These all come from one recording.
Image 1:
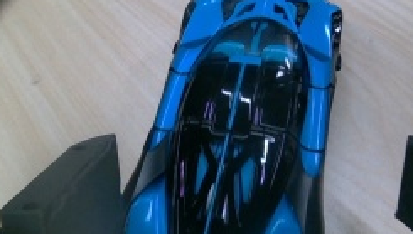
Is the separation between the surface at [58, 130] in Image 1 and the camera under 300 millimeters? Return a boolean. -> True
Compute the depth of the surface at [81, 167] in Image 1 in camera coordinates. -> Around 79 millimeters
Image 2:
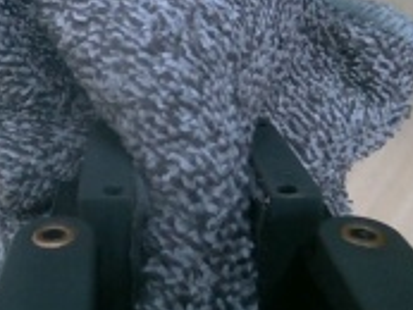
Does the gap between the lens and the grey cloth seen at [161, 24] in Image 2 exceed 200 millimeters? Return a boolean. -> False
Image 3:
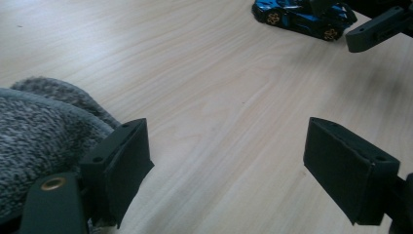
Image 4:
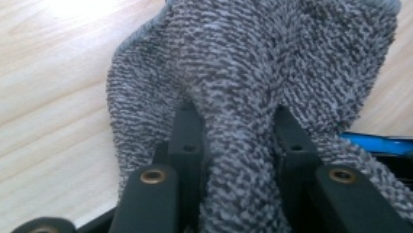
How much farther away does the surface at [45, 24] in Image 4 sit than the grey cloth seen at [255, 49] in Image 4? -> Around 77 millimeters
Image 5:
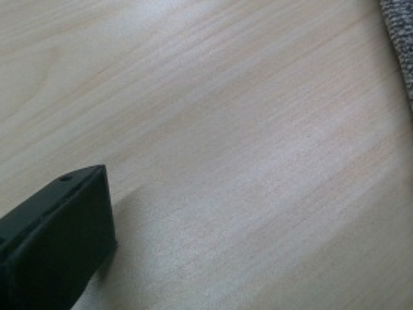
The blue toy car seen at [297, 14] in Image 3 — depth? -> Around 304 millimeters
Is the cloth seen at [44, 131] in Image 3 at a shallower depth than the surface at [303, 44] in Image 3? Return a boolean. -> True
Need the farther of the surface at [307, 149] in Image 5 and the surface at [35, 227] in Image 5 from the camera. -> The surface at [307, 149] in Image 5
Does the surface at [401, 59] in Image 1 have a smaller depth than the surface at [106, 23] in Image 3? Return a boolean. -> True
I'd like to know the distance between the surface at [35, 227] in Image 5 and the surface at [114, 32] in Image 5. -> Around 101 millimeters
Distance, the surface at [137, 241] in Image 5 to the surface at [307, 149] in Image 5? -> Around 64 millimeters
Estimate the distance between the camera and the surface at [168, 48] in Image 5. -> Around 135 millimeters
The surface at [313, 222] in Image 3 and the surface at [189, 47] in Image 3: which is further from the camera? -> The surface at [189, 47] in Image 3
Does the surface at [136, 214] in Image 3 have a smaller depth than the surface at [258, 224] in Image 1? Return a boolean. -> False
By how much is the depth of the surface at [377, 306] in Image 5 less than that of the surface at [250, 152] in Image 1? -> 27 millimeters
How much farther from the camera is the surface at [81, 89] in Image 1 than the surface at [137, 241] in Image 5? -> 81 millimeters
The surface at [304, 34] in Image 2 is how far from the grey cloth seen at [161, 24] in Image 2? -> Around 39 millimeters
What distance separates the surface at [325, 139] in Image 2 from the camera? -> Around 107 millimeters
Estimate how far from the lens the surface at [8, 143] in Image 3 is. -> Around 103 millimeters
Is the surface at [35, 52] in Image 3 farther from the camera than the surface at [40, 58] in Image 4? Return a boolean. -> True
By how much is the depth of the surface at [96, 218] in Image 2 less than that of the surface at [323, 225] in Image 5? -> 27 millimeters
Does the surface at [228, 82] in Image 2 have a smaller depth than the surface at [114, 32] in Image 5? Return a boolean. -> True
